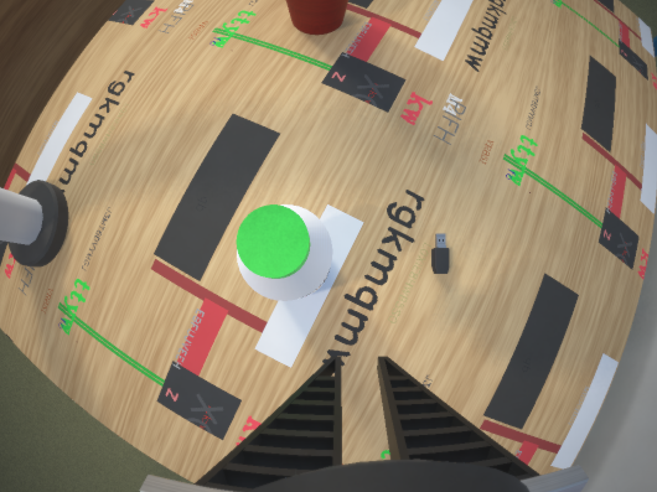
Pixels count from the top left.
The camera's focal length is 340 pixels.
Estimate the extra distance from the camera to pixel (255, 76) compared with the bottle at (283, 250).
161 mm more distance.
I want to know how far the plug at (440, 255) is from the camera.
267 mm or so.
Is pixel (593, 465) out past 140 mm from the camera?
Yes
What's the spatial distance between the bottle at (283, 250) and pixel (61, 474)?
Roughly 1939 mm.
